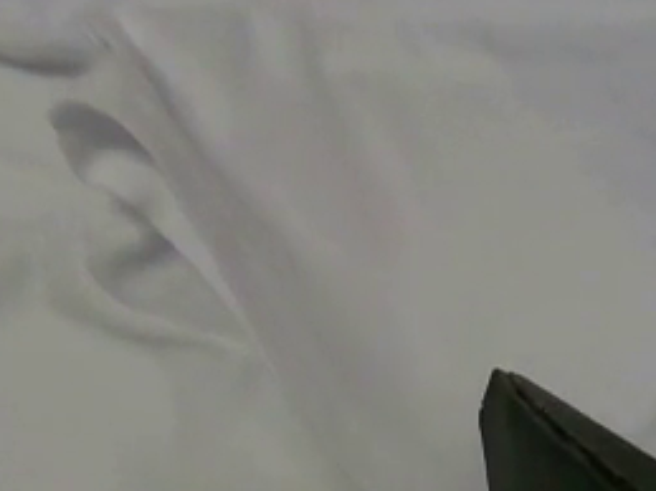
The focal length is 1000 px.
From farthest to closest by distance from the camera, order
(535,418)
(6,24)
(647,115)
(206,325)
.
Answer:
(6,24)
(206,325)
(647,115)
(535,418)

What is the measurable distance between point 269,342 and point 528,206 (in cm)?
7.4

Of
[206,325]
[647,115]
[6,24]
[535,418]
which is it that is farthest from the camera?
[6,24]

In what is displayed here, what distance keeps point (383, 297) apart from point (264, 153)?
0.166 feet

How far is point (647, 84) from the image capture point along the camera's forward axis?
238 millimetres

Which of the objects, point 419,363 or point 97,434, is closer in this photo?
point 419,363

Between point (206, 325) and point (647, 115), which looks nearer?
point (647, 115)

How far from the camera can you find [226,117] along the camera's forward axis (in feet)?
0.88

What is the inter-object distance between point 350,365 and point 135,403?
0.06 m

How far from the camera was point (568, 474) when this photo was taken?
11.2cm

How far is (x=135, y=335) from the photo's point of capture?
0.889 ft

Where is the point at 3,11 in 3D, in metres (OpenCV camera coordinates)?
(-0.097, -0.070, 0.294)

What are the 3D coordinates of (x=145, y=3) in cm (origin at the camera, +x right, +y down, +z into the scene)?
(-5.2, -6.8, 28.0)

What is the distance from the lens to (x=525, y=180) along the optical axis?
0.800 feet

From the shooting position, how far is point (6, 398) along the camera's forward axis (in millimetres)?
281

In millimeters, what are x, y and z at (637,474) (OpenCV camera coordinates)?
(32, 24, 103)

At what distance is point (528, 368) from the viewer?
0.24 m

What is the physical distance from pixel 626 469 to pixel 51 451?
8.09 inches

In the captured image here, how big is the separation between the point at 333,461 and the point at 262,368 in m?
0.03

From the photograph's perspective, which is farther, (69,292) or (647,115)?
(69,292)

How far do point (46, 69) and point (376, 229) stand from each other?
4.36 inches

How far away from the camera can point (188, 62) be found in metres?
0.27

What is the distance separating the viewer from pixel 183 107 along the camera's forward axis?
273mm
